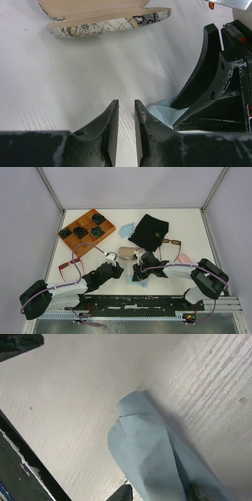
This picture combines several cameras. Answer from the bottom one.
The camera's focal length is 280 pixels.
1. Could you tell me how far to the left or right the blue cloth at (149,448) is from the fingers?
Looks like 6 millimetres to the left.
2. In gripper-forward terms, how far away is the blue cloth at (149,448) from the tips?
It's 19 millimetres.
